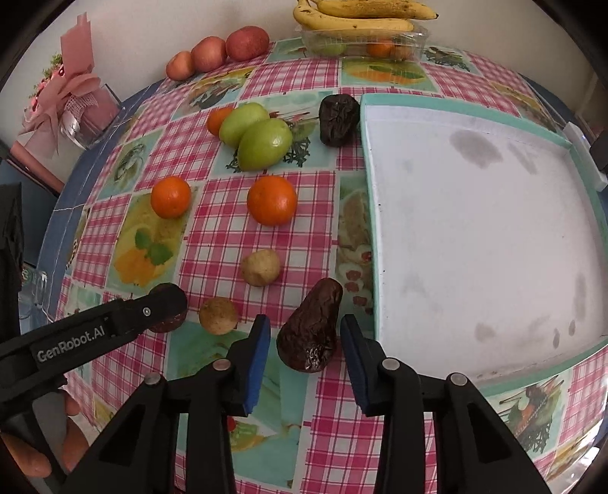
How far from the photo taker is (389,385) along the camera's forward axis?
6.8cm

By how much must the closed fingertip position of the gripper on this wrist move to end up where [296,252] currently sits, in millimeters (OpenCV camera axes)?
(-5, -42, 33)

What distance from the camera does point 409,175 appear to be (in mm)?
159

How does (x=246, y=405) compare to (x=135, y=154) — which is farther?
(x=135, y=154)

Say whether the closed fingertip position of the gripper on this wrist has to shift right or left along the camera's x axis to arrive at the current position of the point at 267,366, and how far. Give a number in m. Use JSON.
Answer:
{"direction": "left", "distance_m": 0.024}

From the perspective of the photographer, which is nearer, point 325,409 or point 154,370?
point 325,409

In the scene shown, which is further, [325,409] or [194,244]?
[194,244]

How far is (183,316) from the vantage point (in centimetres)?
15.0

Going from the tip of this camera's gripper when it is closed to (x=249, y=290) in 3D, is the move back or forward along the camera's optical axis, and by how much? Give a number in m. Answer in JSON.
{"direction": "forward", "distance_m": 0.030}

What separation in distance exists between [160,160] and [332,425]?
0.32m

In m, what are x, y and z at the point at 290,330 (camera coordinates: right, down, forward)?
(-0.006, 0.036, 0.118)

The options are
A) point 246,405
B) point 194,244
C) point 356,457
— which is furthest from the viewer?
point 194,244

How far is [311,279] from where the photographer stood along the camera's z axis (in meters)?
0.15

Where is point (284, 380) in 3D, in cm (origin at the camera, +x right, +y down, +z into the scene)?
(-1.2, 7.7, 13.6)

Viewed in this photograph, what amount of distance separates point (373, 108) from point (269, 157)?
10.5 cm

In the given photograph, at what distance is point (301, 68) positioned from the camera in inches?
9.33

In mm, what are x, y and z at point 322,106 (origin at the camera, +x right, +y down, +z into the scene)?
(17, -134, 171)

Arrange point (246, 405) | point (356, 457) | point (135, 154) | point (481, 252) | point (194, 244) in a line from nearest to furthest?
point (246, 405)
point (356, 457)
point (481, 252)
point (194, 244)
point (135, 154)

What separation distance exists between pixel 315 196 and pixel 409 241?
76 millimetres

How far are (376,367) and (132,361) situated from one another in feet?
0.68

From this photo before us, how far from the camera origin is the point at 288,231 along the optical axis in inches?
6.62

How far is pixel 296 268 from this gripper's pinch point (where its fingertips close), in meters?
0.04

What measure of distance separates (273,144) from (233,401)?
17.0 cm

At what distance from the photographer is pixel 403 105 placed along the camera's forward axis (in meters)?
0.16

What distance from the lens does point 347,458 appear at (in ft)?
0.36

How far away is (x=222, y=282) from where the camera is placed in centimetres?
16.6

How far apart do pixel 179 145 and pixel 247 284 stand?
20.8cm
